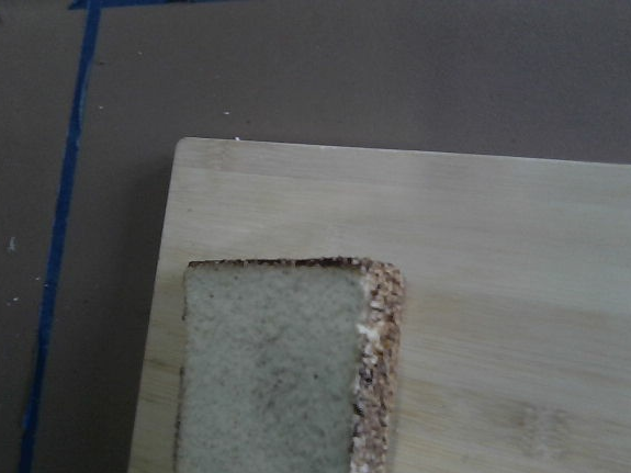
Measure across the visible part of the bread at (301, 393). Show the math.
Physical size ≈ 7.8 cm
Opposite edges: (181, 387), (391, 398)
Apparent size = √((391 - 181)² + (398 - 387)²) = 210 px
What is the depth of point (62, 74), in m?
0.300
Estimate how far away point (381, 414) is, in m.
0.180
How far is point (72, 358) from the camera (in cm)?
28.1
